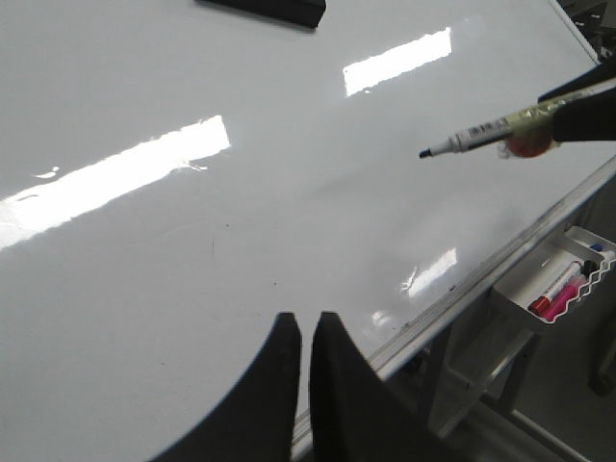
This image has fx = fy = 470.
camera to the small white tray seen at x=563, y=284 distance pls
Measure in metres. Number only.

0.671

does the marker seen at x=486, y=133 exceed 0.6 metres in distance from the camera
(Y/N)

N

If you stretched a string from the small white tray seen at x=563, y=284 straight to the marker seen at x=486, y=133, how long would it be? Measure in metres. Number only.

0.476

